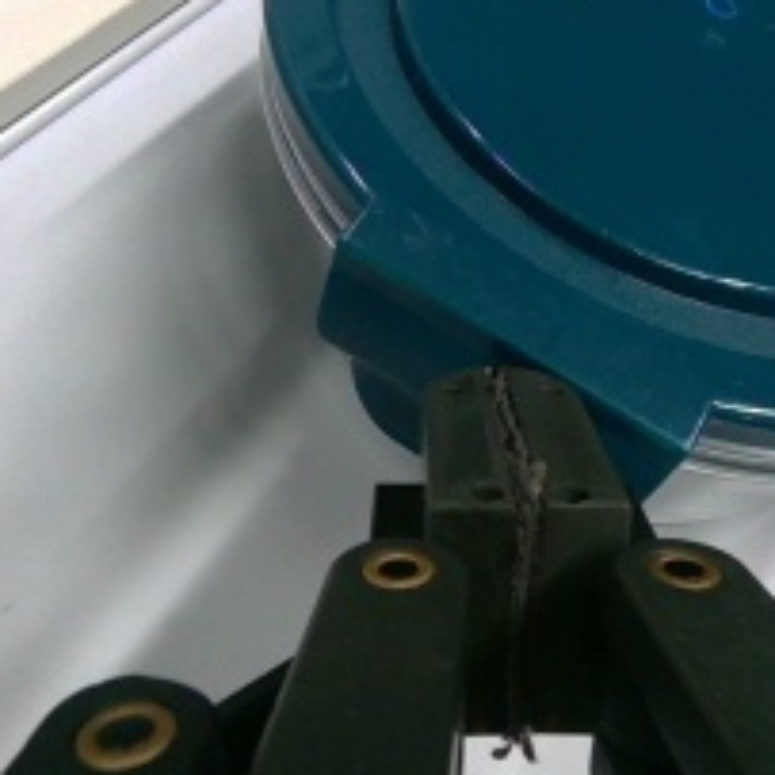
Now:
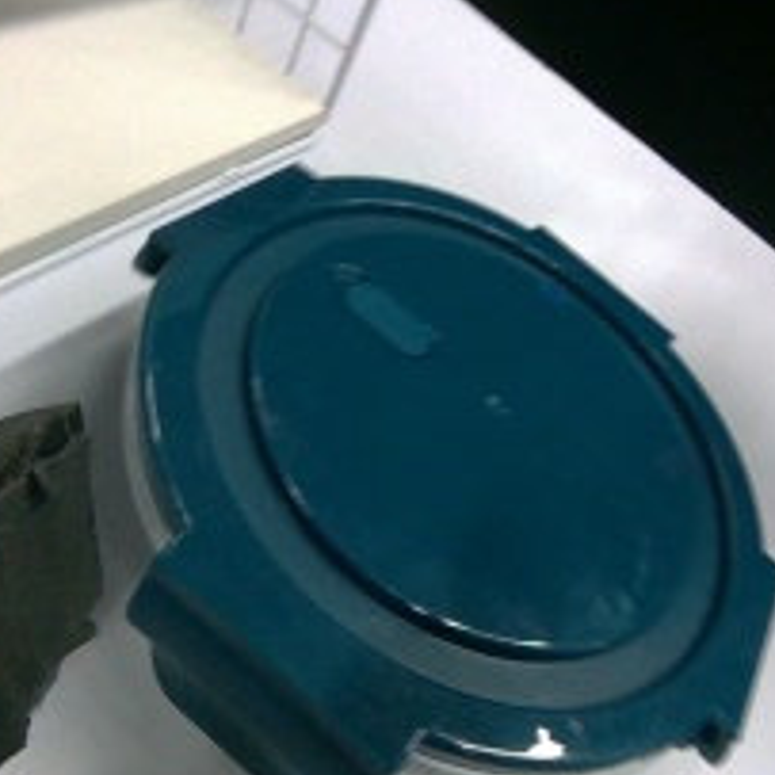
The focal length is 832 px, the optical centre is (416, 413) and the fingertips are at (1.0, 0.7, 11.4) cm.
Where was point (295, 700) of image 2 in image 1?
[547, 379]
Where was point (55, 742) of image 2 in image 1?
[231, 490]
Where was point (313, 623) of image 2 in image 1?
[547, 293]
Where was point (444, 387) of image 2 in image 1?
[645, 23]
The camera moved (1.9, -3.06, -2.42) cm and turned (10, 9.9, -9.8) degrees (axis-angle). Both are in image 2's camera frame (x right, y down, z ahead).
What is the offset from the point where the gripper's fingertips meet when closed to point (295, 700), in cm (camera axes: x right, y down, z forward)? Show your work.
Same point in image 1: (547, 379)
Lens distortion: small
Without the rotation = (547, 379) rotated by (-10, -9.9, 9.8) degrees = (394, 535)
Parallax in y = 535 - 700 = -165 px
Pixels from centre = 535 - 413 = 122 px
Depth = (focal length · move down - pixels from centre · move ahead) / parallax = (832 · (-3.06) - 122 · (-2.42)) / (-165) = (-2545.92 - (-295.24)) / (-165) = -2250.68 / (-165) = 13.6 cm
Right of the camera = (x - centre x) · depth / focal length = (295 - 416) · 13.6 / 832 = -2.0 cm
Down from the camera = (y - centre y) · depth / focal length = (700 - 413) · 13.6 / 832 = 4.7 cm
From the fingertips = (right, down, depth) - fingertips = (-2.0, 4.7, 13.6) - (1.0, 0.7, 11.4) = (-3.0, 4.0, 2.2) cm
If I closed now, would that point be between the fingertips? no
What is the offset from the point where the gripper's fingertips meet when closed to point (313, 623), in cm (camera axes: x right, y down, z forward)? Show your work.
Same point in image 1: (547, 293)
Lens distortion: small
Without the rotation = (547, 293) rotated by (-10, -9.9, 9.8) degrees = (408, 451)
Parallax in y = 451 - 623 = -172 px
Pixels from centre = 451 - 413 = 38 px
Depth = (focal length · move down - pixels from centre · move ahead) / parallax = (832 · (-3.06) - 38 · (-2.42)) / (-172) = (-2545.92 - (-91.96)) / (-172) = -2453.96 / (-172) = 14.3 cm
Right of the camera = (x - centre x) · depth / focal length = (313 - 416) · 14.3 / 832 = -1.8 cm
Down from the camera = (y - centre y) · depth / focal length = (623 - 413) · 14.3 / 832 = 3.6 cm
From the fingertips = (right, down, depth) - fingertips = (-1.8, 3.6, 14.3) - (1.0, 0.7, 11.4) = (-2.8, 2.9, 2.9) cm
If I closed now, would that point be between the fingertips? no
